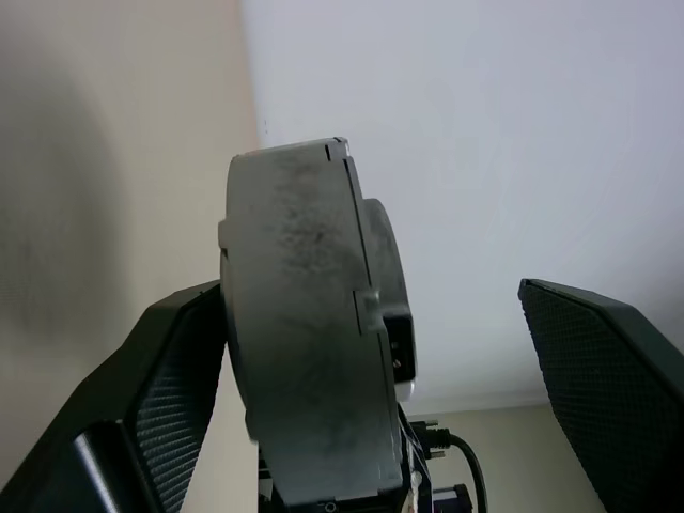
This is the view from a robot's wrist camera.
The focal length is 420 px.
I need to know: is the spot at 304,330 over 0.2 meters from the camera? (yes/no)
No
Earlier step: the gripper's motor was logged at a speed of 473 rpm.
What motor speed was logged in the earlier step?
473 rpm
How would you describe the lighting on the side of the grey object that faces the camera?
It is dim and shaded, while the wall behind it is brighter.
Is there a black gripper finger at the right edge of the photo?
Yes, a black gripper finger is at the right edge.
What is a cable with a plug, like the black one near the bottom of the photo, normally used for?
Carrying power or signals
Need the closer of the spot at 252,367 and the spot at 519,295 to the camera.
The spot at 252,367
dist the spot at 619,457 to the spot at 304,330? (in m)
0.06 meters
